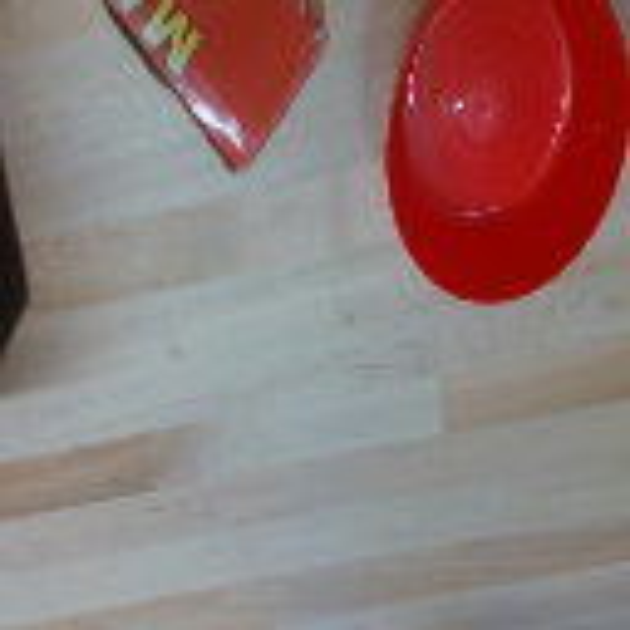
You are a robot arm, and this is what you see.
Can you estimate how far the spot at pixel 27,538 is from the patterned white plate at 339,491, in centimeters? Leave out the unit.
no patterned white plate in this image
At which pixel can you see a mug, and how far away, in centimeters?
not in this picture
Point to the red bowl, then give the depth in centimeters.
504,150, 36.7 cm
